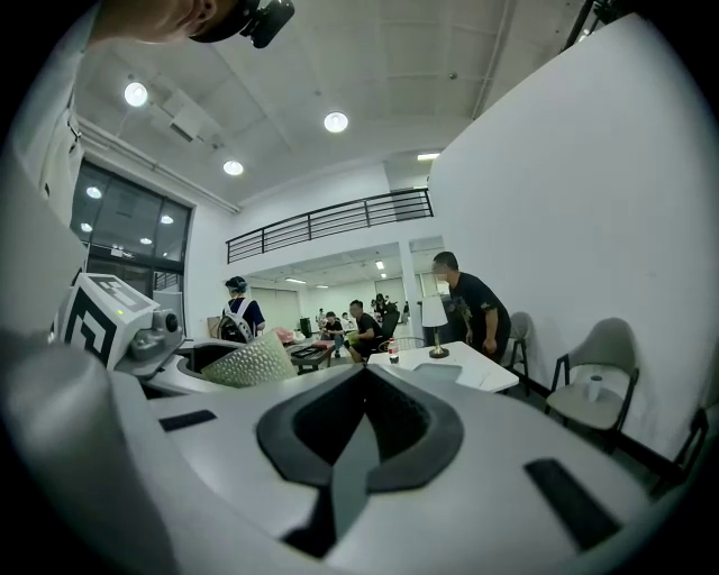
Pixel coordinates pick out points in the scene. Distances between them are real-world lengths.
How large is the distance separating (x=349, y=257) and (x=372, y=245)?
36.70 inches

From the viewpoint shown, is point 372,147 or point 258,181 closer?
point 372,147

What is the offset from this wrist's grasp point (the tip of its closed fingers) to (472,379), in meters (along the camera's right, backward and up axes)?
(0.496, -0.520, -0.367)

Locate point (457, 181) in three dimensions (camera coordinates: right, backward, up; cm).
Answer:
(146.6, -219.2, 161.2)

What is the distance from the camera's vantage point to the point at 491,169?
1.366 m

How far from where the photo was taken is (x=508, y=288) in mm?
1549

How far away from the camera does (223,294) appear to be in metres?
4.491

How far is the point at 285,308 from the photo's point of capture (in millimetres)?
7914

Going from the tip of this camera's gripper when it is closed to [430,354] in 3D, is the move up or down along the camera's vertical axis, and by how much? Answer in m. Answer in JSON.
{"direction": "down", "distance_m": 0.393}

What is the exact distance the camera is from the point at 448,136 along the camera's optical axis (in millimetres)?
3596

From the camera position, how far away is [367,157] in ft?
13.162

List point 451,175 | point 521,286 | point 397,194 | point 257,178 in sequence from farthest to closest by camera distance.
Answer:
point 257,178
point 397,194
point 451,175
point 521,286

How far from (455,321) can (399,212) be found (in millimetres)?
3007

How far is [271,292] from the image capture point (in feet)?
23.053

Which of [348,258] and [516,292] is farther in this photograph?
[348,258]

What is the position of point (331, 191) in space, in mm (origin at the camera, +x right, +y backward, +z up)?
(-866, -4342, 2616)

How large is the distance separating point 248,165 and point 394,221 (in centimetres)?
489.2

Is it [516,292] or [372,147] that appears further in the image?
[372,147]

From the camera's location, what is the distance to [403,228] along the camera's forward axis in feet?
12.082

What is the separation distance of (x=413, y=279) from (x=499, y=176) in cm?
248.3

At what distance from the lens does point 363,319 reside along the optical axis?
2461mm

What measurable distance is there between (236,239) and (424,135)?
6567 millimetres

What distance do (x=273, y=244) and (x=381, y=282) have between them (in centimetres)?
517.2

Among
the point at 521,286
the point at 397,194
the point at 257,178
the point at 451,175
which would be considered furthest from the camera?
the point at 257,178

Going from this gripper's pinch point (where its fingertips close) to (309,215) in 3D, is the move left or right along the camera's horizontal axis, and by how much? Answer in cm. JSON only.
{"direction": "left", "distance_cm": 143.5}

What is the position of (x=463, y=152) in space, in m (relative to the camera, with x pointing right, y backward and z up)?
(1.369, -1.764, 1.820)

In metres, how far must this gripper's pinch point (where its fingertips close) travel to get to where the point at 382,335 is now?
2.455
